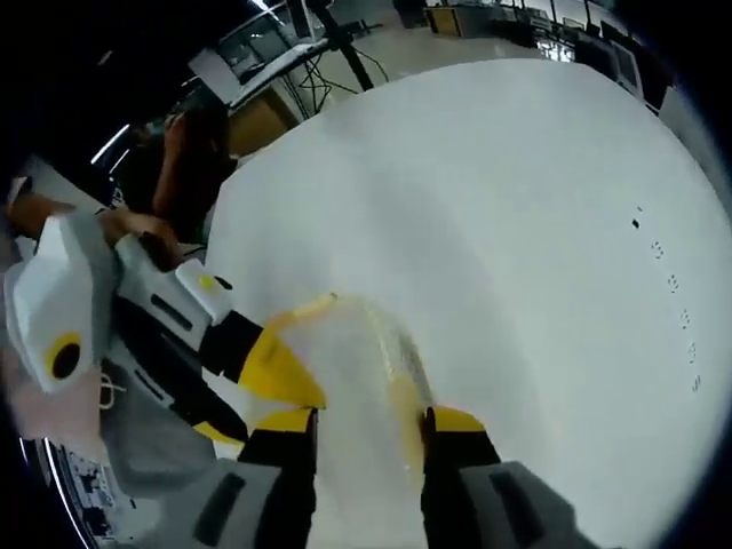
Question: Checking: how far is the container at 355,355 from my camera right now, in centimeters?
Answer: 20.5

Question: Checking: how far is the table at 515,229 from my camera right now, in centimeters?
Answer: 18.7

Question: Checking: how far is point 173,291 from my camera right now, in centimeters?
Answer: 7.6

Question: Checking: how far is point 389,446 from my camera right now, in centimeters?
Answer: 16.7

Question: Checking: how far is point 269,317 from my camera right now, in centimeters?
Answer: 25.7

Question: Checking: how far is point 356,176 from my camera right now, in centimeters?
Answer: 28.3

